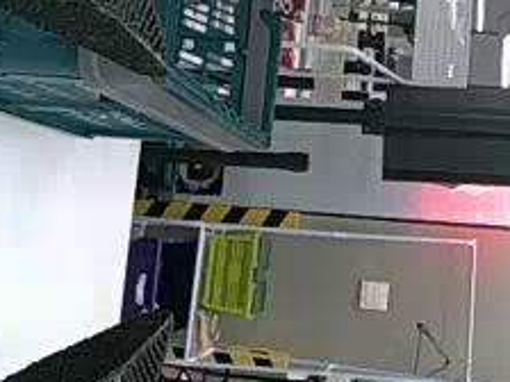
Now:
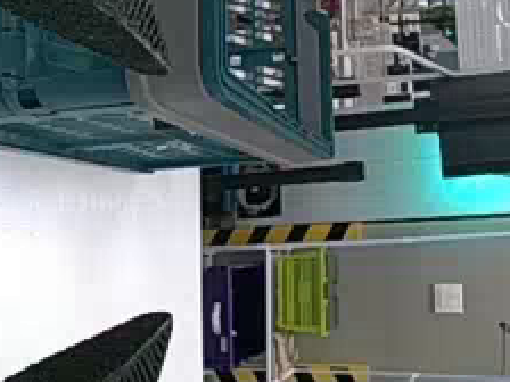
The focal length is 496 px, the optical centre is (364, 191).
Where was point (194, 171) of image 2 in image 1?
[134, 143]
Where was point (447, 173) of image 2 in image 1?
[386, 176]
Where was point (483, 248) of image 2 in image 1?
[413, 252]
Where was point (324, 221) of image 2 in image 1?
[263, 206]
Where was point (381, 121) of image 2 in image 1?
[329, 117]
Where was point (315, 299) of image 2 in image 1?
[243, 281]
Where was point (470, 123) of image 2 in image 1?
[413, 132]
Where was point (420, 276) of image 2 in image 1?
[349, 271]
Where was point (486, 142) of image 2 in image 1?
[426, 151]
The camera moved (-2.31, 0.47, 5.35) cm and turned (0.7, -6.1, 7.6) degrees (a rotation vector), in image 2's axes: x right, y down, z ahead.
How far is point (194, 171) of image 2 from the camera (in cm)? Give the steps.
In image 1: (134, 143)
Lens distortion: small
Without the rotation = (134, 143) rotated by (-0.7, 6.1, -7.6) degrees = (192, 177)
Disparity in y = 177 − 171 = 6 px, too small to triangulate
Depth by eye ≈ 74.8 cm
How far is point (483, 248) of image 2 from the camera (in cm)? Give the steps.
In image 1: (413, 252)
Lens distortion: small
Without the rotation = (413, 252) rotated by (-0.7, 6.1, -7.6) degrees = (475, 249)
Disparity in x = 475 − 483 = -8 px, too small to triangulate
Depth by eye ≈ 217.2 cm
